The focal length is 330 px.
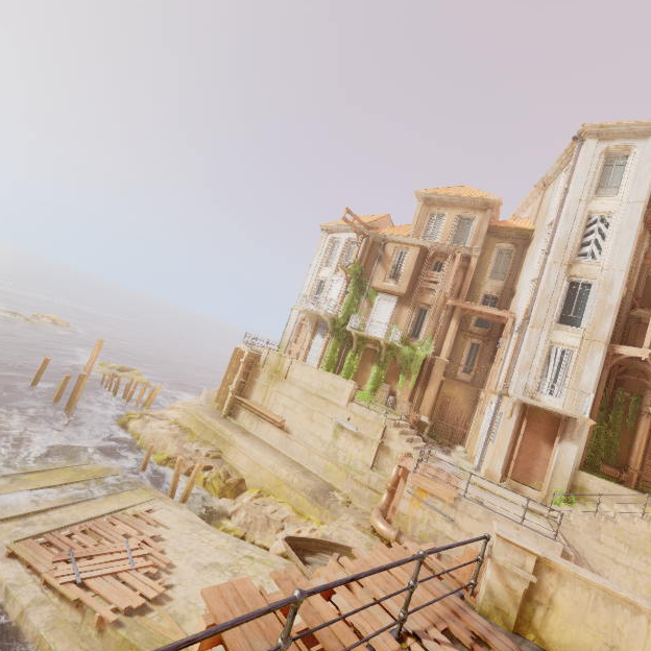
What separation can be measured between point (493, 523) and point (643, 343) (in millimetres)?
18903

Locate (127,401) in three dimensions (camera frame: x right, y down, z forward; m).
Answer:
(-16.96, 6.49, 28.95)

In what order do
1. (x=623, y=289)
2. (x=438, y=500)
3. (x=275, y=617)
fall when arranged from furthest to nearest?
(x=623, y=289)
(x=438, y=500)
(x=275, y=617)

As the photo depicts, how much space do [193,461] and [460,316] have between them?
779 inches

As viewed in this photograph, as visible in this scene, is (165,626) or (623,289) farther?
(623,289)

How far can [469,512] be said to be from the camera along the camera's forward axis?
41.3 ft

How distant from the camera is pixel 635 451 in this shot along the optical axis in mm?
16352

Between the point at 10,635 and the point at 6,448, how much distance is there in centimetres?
1144

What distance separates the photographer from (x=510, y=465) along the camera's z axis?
16.9 meters

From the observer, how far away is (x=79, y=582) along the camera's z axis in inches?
386

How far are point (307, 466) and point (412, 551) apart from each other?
1459 cm

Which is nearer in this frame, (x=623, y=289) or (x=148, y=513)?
(x=148, y=513)

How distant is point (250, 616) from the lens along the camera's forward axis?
7.49 ft

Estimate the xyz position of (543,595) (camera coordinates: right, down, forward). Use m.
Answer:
(3.11, 3.84, 4.77)

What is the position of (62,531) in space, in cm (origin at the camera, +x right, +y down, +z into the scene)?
(-974, 763, 1255)

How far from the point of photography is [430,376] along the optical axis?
2355 centimetres

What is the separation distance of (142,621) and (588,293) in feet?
75.6

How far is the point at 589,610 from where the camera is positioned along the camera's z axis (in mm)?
4535

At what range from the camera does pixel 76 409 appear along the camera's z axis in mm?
26241

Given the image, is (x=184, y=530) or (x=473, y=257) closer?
(x=184, y=530)

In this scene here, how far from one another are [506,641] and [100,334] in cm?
7242

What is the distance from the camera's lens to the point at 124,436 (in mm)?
22861

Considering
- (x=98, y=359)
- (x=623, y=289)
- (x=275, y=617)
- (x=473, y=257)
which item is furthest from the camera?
(x=98, y=359)
